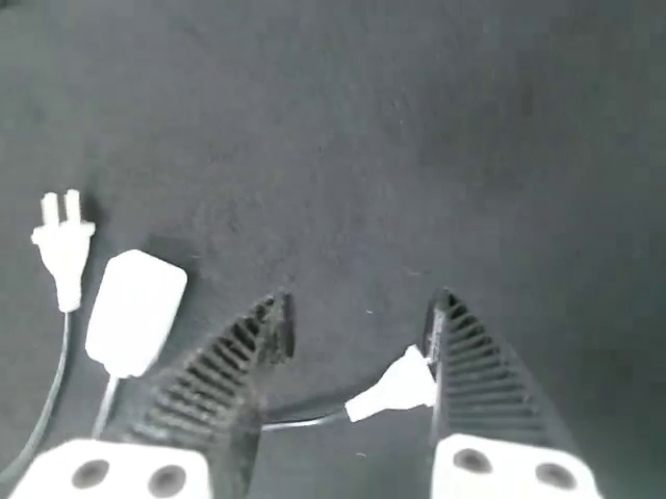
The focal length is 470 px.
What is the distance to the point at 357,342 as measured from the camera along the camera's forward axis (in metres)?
0.214

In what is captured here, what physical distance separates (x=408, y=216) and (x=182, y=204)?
101mm

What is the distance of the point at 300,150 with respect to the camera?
8.18 inches

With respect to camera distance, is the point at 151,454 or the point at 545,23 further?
the point at 545,23

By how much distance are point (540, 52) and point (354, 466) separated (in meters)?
0.199

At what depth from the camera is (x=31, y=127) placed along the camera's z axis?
21.5cm

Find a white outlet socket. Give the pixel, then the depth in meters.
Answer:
(133, 310), 0.199 meters

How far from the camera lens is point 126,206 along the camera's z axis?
21.5 centimetres

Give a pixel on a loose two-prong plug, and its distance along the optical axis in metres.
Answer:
(62, 244), 0.204 metres

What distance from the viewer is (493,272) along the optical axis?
20.7cm

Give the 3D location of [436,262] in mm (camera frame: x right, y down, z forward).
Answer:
(49, 9, 209)

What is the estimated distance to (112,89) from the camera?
211mm

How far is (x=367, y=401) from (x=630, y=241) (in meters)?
0.133

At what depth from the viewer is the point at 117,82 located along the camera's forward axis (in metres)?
0.210

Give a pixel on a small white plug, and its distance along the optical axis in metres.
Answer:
[395,387], 0.214 metres

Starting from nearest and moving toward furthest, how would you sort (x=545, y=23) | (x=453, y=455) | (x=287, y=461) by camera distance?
(x=453, y=455) < (x=545, y=23) < (x=287, y=461)

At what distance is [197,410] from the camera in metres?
0.088

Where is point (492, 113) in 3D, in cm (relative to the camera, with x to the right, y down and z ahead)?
(7.0, -5.5, 20.1)

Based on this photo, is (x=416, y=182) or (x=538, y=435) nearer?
(x=538, y=435)

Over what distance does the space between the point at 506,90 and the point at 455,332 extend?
0.134 meters
